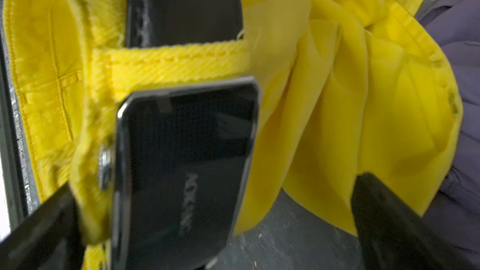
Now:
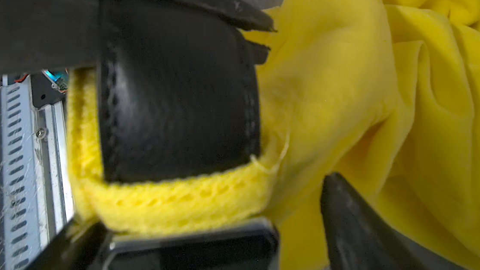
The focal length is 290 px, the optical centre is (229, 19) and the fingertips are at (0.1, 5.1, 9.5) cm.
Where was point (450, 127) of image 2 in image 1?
[347, 103]
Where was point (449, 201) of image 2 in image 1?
[340, 167]
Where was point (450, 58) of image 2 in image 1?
[355, 49]
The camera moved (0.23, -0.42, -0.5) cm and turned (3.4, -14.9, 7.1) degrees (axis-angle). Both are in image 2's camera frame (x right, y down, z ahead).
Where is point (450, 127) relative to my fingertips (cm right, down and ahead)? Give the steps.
Match in image 1: (347, 103)
Lens distortion: small, but non-square pixels can throw off triangulation
Depth ≈ 21.5 cm
Right of the camera ≈ 16.5 cm
Down from the camera ≈ 7.5 cm
From the fingertips = (right, down, depth) - fingertips = (16.5, 7.5, 21.5) - (0.1, 5.1, 9.5) = (16.4, 2.4, 12.0) cm
Would the fingertips close on that exact spot? no
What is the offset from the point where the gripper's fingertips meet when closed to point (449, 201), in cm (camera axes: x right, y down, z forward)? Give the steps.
Match in image 1: (340, 167)
Lens distortion: small, but non-square pixels can throw off triangulation
Depth ≈ 21.5 cm
Right of the camera ≈ 16.4 cm
Down from the camera ≈ 12.6 cm
From the fingertips = (right, down, depth) - fingertips = (16.4, 12.6, 21.5) - (0.1, 5.1, 9.5) = (16.3, 7.5, 12.0) cm
Would the fingertips close on that exact spot? no
